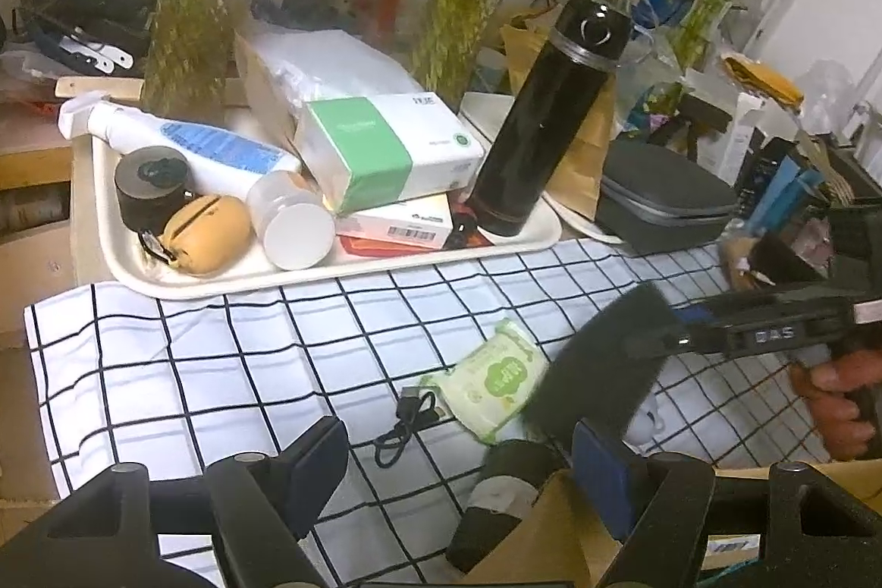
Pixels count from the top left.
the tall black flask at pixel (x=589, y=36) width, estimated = 2.4 inches
